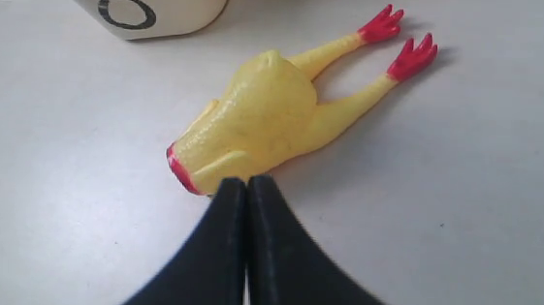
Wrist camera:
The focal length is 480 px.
Measured at the fingertips, my distance to the yellow rubber chicken seen at <269, 119> is 232 millimeters.
